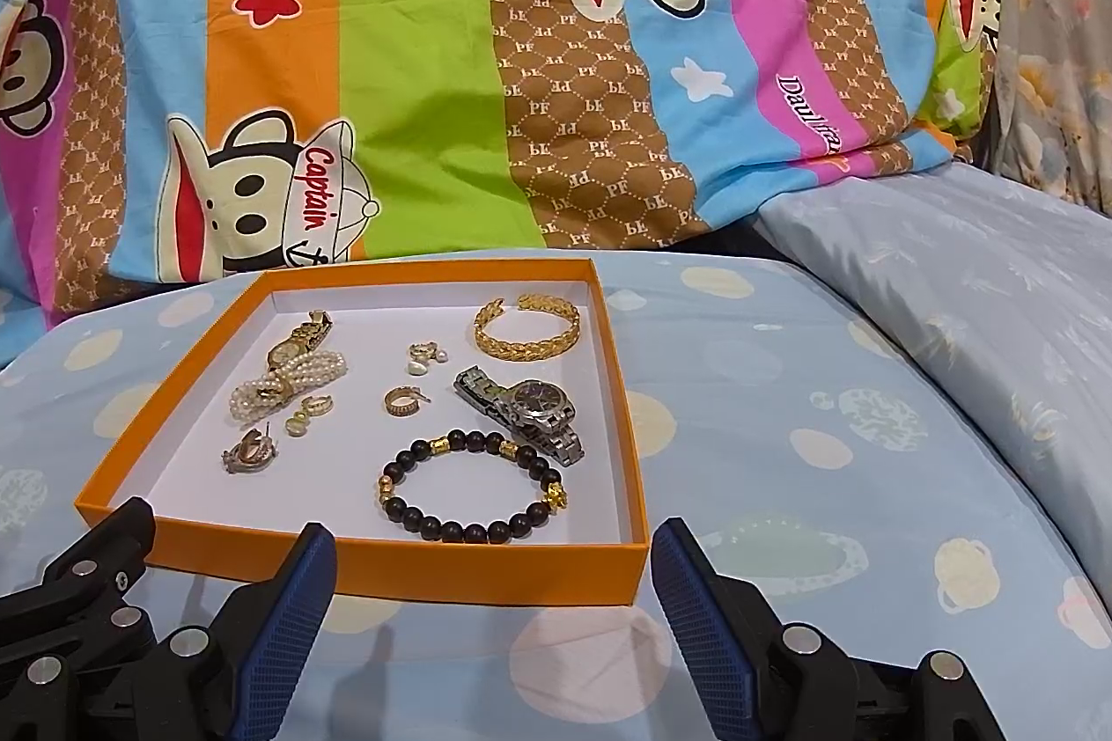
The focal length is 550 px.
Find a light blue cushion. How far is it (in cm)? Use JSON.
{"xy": [843, 508], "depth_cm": 18.3}
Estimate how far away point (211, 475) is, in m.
0.220
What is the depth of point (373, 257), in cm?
43.3
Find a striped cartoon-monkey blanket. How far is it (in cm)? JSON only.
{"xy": [403, 24], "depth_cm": 42.6}
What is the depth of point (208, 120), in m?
0.400
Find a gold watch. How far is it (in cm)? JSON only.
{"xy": [298, 342], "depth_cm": 28.8}
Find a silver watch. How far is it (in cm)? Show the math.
Pixel: (526, 411)
Opposite edges: (510, 431), (541, 380)
Apparent size = √((541 − 510)² + (431 − 380)²) = 60 px
Physical size ≈ 2.5 cm
Depth = focal length × physical size / apparent size = 550 × 2.5 / 60 = 22.9 cm
